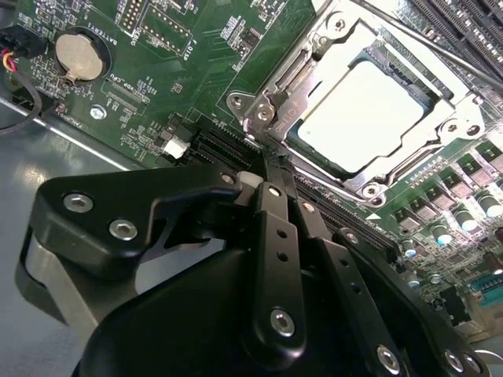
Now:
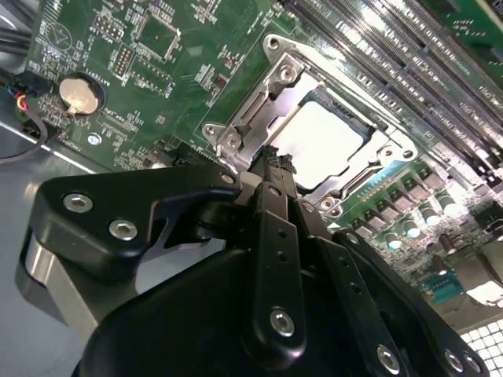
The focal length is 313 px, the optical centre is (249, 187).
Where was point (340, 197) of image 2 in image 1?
[386, 183]
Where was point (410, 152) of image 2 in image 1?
[476, 128]
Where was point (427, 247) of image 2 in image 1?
[480, 243]
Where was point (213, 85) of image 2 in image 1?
[242, 43]
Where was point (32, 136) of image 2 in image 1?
[24, 107]
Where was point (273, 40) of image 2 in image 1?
out of view
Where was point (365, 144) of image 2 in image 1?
[424, 117]
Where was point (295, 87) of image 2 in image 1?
[347, 43]
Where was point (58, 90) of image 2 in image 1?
[54, 50]
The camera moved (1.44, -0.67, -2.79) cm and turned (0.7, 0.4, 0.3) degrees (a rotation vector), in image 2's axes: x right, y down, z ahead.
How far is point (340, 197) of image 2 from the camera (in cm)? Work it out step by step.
In image 1: (386, 183)
Lens distortion: small
Corrected for the turn = (386, 183) rotated by (-0.7, -0.4, -0.3) degrees = (383, 186)
Parallax in x = 383 - 340 = 43 px
Pixels from centre = 383 - 249 = 134 px
Depth = (focal length * move right - pixels from centre * move ahead) / parallax = (313 * 1.44 - 134 * (-2.79)) / 43 = (450.72 - (-373.86)) / 43 = 824.58 / 43 = 19.2 cm
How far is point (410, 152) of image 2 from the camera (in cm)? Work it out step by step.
In image 1: (476, 128)
Lens distortion: small
Corrected for the turn = (476, 128) rotated by (-0.7, -0.4, -0.3) degrees = (472, 131)
Parallax in x = 472 - 410 = 62 px
Pixels from centre = 472 - 249 = 223 px
Depth = (focal length * move right - pixels from centre * move ahead) / parallax = (313 * 1.44 - 223 * (-2.79)) / 62 = (450.72 - (-622.17)) / 62 = 1072.89 / 62 = 17.3 cm
